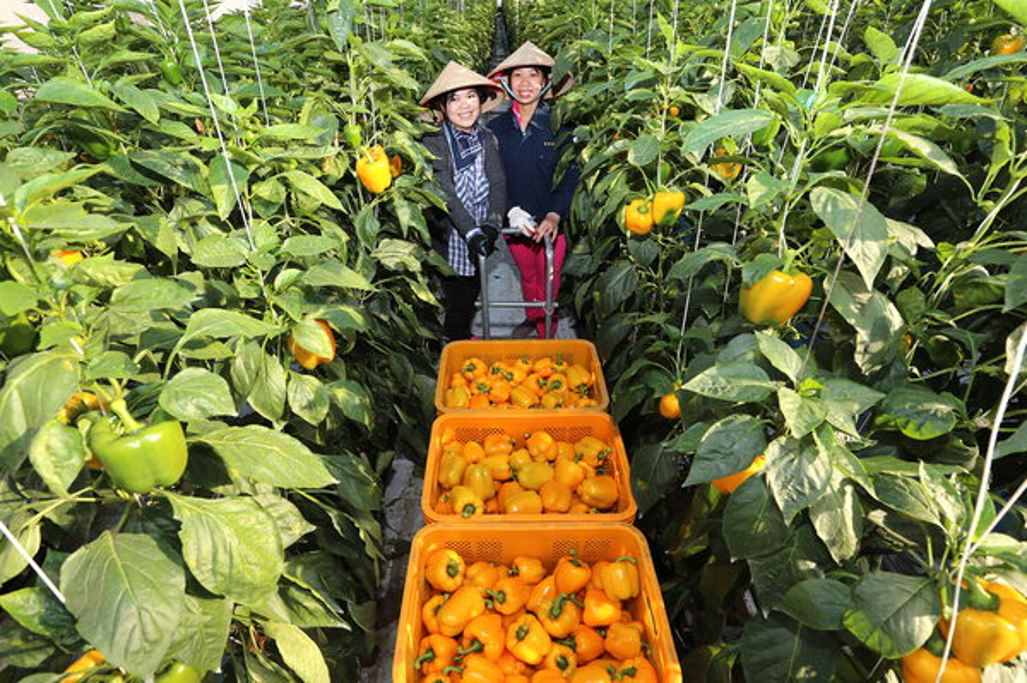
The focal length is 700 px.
**Question:** How long is the hanging pepper fruit near x=137, y=451?
[A] 6 centimetres
[B] 11 centimetres
**Answer:** B

**Question:** Jaw opening for the hanging pepper fruit near x=137, y=451?
[A] 13 centimetres
[B] 22 centimetres
[C] 8 centimetres
**Answer:** C

**Question:** How far does the orange plastic crate near x=517, y=430 sit from the hanging pepper fruit near x=137, y=451?
[A] 32 centimetres
[B] 46 centimetres
[C] 67 centimetres
[D] 96 centimetres
**Answer:** D

**Question:** Which is farther from the spot the photo was taken from, the orange plastic crate near x=517, y=430 or the hanging pepper fruit near x=137, y=451?
[A] the hanging pepper fruit
[B] the orange plastic crate
**Answer:** B

**Question:** How long would the orange plastic crate near x=517, y=430 be if I held it up to a ruler?
[A] 83 centimetres
[B] 46 centimetres
[C] 14 centimetres
[D] 26 centimetres
**Answer:** B

